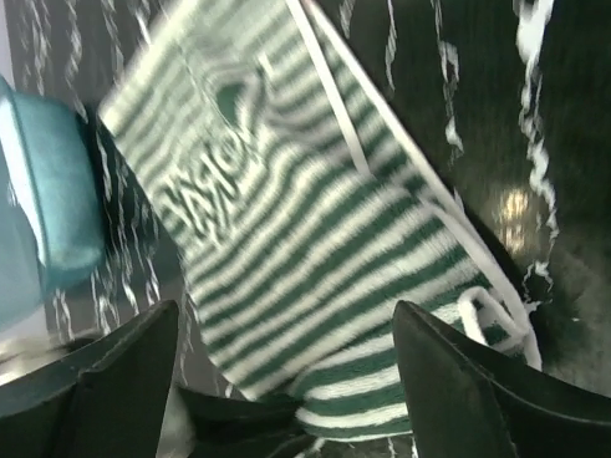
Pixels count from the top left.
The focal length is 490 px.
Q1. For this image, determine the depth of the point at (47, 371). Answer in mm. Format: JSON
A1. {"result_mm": 90}

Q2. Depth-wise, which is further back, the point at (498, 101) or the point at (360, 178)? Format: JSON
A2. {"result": "point at (360, 178)"}

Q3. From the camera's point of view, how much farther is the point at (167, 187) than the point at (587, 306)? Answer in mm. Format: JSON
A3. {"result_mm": 172}

